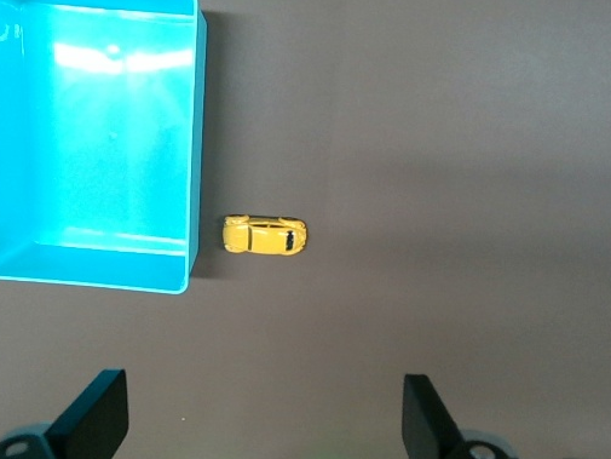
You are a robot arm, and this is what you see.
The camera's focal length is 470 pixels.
Between the point at (236, 331) and the point at (189, 173), the more distant from the lens is the point at (236, 331).
Between the point at (13, 239) and the point at (496, 330), the more distant from the lens is the point at (496, 330).
Between the point at (219, 331) and the point at (546, 17), the more distant from the lens is the point at (219, 331).
